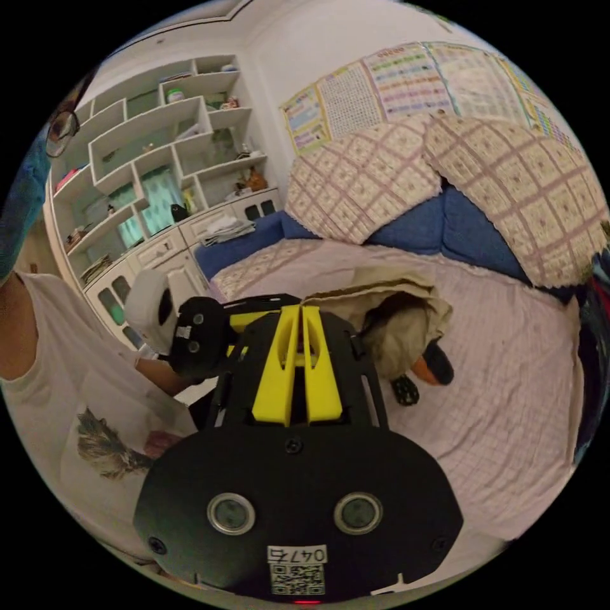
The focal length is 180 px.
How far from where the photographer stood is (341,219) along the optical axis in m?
0.833

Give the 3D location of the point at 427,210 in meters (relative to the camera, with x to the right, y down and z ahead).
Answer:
(0.491, -0.394, 0.551)

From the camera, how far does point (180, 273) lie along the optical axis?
1.313 metres

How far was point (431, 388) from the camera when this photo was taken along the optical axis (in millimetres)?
260

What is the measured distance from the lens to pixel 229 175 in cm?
159.3

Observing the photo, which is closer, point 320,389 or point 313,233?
point 320,389

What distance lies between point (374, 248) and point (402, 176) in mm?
351

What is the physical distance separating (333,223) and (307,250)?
0.677ft

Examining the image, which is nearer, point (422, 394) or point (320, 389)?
point (320, 389)

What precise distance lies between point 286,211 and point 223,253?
1.765 feet

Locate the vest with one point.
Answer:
(400, 311)

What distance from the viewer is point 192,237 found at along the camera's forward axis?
4.177 feet

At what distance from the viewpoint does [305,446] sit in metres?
0.045

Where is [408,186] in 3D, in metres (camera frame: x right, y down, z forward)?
(0.423, -0.501, 0.555)

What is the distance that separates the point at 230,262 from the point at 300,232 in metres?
0.535

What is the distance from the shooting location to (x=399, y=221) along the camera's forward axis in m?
0.635

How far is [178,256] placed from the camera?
4.119 feet

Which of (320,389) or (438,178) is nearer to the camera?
(320,389)
